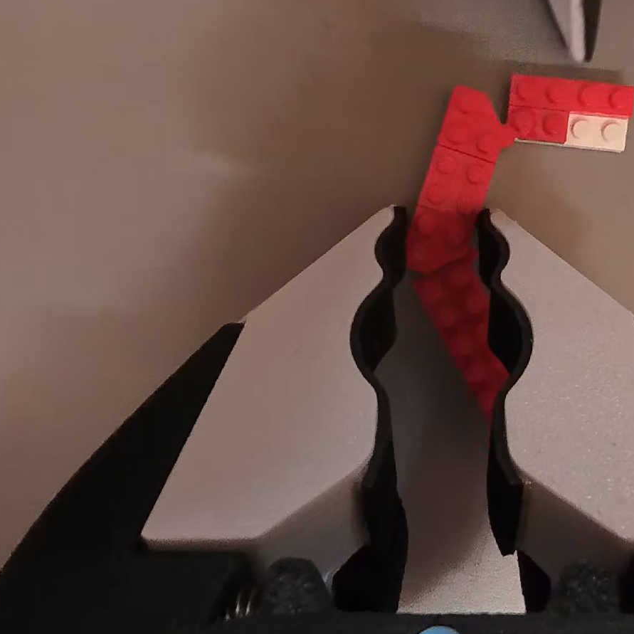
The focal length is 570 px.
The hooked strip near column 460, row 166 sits 5.6 in from the camera.
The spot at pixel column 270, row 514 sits 2.8 in from the camera.
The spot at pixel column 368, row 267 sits 4.3 in from the camera.
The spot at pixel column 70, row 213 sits 6.8 in from the camera.
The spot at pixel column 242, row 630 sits 2.3 in from the camera.
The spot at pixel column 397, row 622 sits 2.2 in from the camera.
